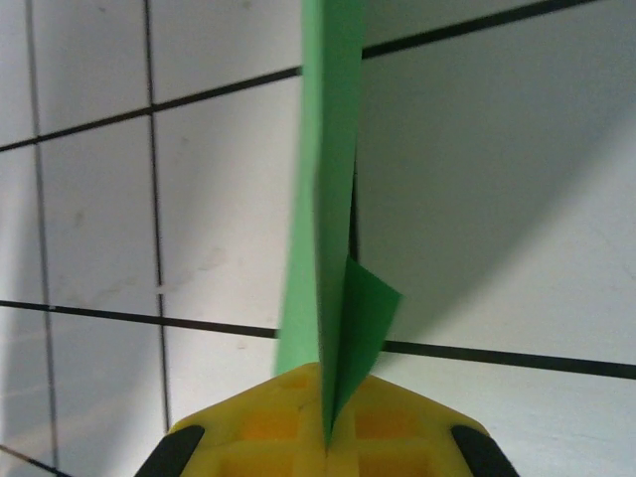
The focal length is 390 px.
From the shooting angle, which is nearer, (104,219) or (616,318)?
(616,318)

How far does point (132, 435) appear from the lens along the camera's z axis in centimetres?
20.2

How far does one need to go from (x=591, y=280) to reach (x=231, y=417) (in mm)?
100

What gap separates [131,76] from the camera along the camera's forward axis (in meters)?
0.191

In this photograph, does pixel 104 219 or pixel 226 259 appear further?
pixel 104 219

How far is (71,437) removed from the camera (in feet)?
0.751

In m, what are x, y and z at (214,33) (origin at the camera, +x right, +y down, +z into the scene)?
(-0.043, -0.088, 0.165)

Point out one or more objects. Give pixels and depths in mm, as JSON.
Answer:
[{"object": "white gridded tile worktop", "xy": [477, 199], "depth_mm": 119}]

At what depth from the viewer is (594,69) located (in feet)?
0.341

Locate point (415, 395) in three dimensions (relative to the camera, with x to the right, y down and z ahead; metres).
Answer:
(0.019, 0.029, 0.074)

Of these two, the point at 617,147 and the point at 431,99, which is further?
the point at 431,99

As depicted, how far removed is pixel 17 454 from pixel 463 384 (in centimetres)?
29.7

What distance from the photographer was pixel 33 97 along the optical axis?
0.233 meters

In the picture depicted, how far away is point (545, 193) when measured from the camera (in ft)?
0.363

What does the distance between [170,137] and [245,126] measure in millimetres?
44

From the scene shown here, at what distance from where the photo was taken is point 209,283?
172 millimetres

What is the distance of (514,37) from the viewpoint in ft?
0.369

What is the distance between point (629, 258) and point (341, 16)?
0.115 meters
